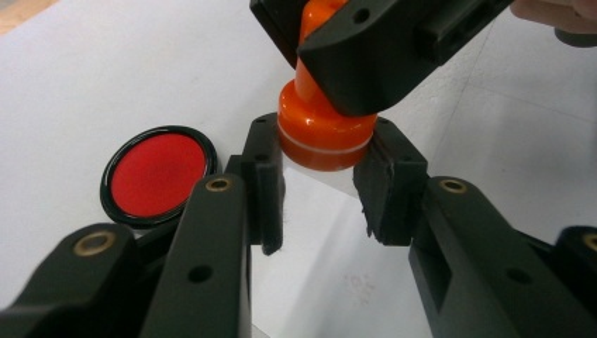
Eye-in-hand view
1. I need the actual distance from the surface at (19, 180) to the surface at (141, 97), not the on-screen one.
3.7 inches
2. Along the viewing direction, how far away is the surface at (278, 230)?
3.2 inches
3. How much farther from the camera is the surface at (264, 61) than the surface at (459, 135)?
2.0 inches
